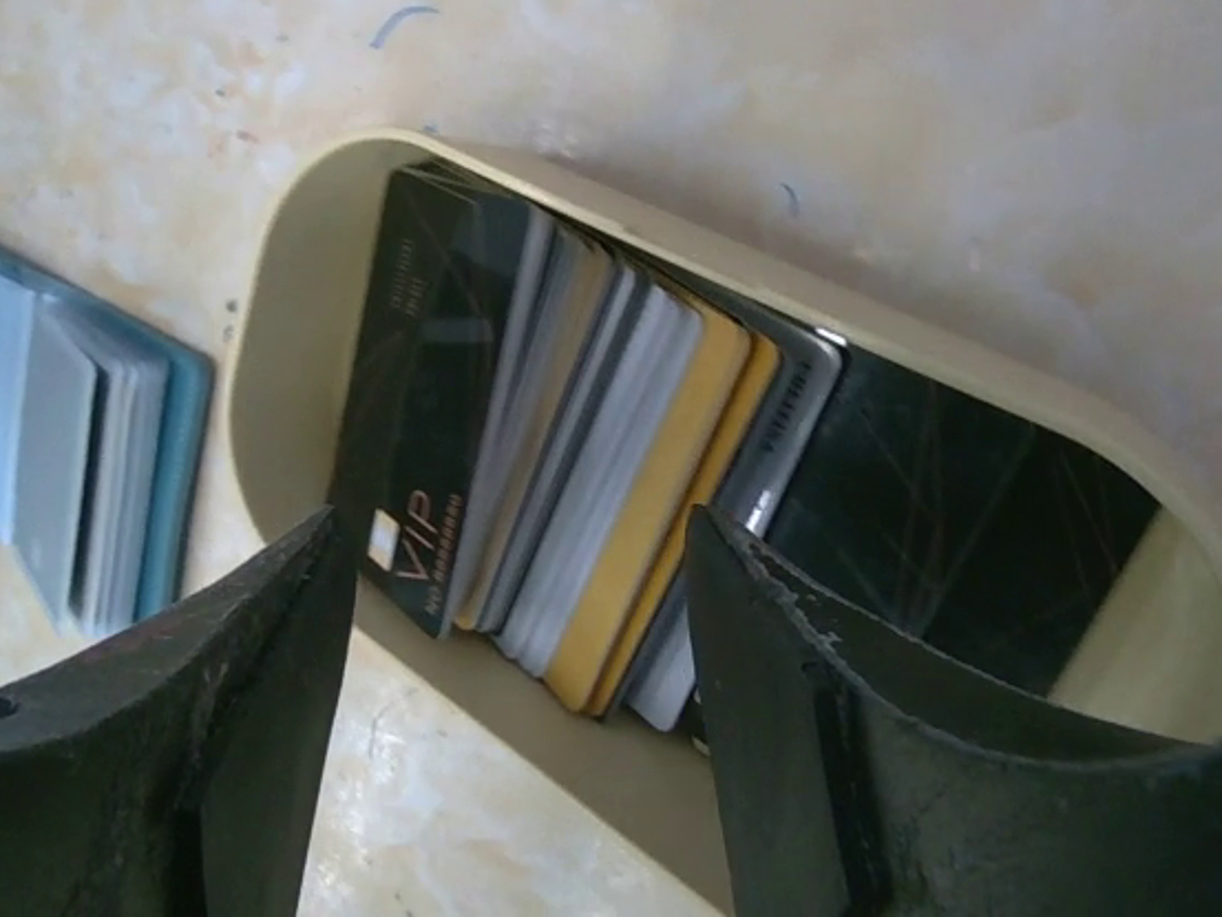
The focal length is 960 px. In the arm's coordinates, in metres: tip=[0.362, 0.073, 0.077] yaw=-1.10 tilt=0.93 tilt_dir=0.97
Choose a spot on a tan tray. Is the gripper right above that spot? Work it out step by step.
Tan tray: at (1165, 672)
Spot straight below the gripper: (620, 490)
Gap right in the picture ~ 0.087 m
Gap up in the picture ~ -0.019 m
Picture right, in the arm's axes = (cos(yaw), sin(yaw)) = (cos(-1.10), sin(-1.10)) = (0.454, -0.891)
Picture up, in the arm's axes = (-sin(yaw), cos(yaw)) = (0.891, 0.454)
Move = gap right * picture right + gap up * picture up = 0.087 * (0.454, -0.891) + (-0.019) * (0.891, 0.454) = (0.023, -0.086) m
New position = tip + move = (0.362, 0.073) + (0.023, -0.086) = (0.385, -0.013) m
Length of the move = sqrt(0.023**2 + (-0.086)**2) = 0.089 m
Lined up (within 0.02 m)? 0.089 >= 0.02, so no
